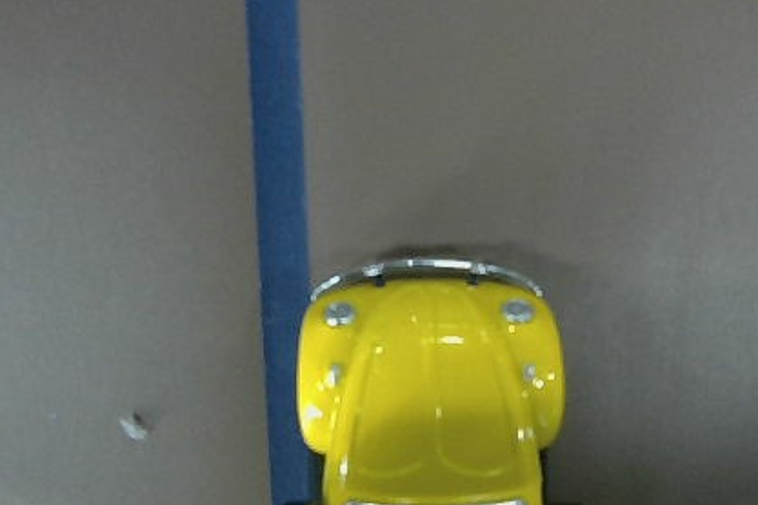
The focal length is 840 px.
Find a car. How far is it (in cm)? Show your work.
Pixel: (428, 356)
Opposite edges: (322, 471), (542, 471)
Size in pixels = 542 - 322 = 220 px
Physical size ≈ 3.6 cm
Distance from the camera = focal length * physical size / size in pixels = 840 * 3.6 / 220 = 13.7 cm
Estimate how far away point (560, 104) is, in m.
0.16
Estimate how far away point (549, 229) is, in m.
0.17
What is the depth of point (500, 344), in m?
0.14
